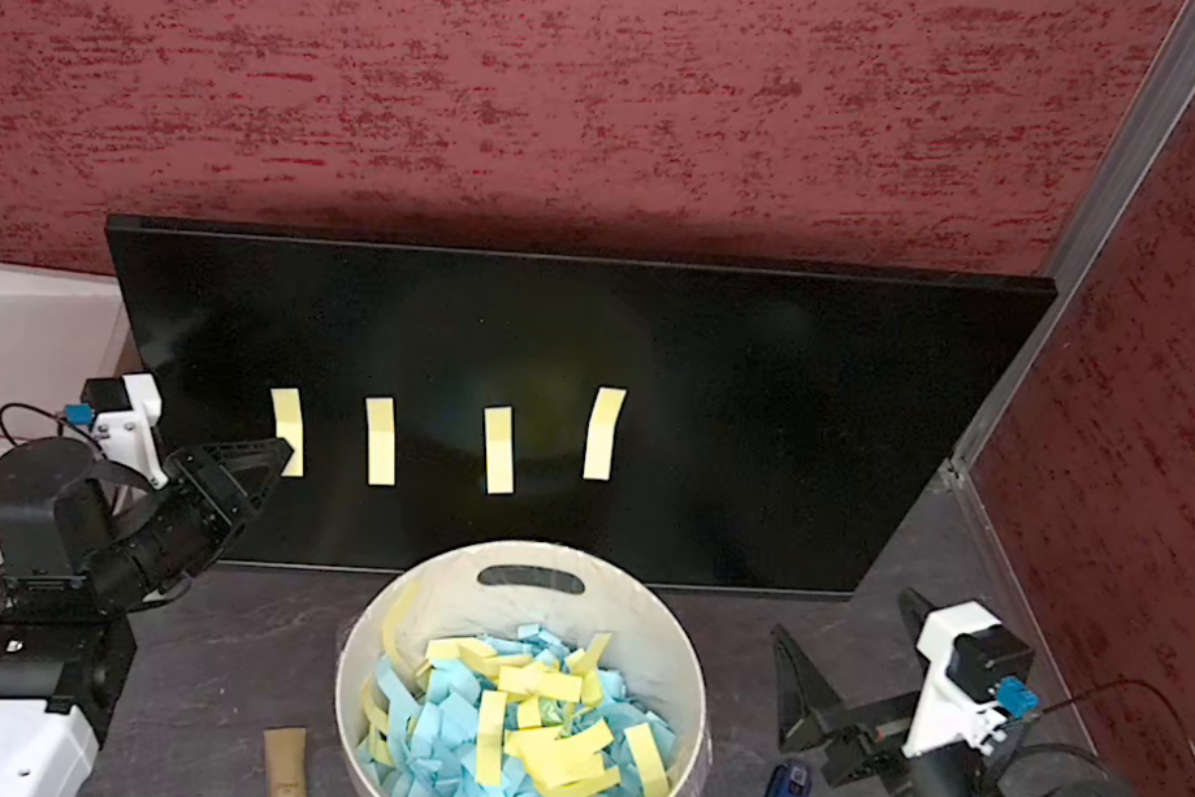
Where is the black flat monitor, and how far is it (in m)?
(740, 427), 1.157 m
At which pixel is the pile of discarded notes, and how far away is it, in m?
(520, 741), 0.701 m
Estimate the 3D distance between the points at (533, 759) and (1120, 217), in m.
0.850
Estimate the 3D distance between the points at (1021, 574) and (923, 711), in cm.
77.0
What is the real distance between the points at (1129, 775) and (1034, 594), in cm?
24.3
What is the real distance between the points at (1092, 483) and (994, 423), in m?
0.208
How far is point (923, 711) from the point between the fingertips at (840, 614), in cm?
11.1
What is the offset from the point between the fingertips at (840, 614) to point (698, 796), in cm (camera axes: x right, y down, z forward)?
-8.9, 12.7, 2.0
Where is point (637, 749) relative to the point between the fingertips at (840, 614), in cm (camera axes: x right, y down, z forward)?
-11.8, 11.3, 9.6
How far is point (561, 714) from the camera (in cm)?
73.5
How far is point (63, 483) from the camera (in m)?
0.533
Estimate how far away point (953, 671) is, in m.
0.507
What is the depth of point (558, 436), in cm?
71.4
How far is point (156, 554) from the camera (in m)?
0.615
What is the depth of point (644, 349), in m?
0.911
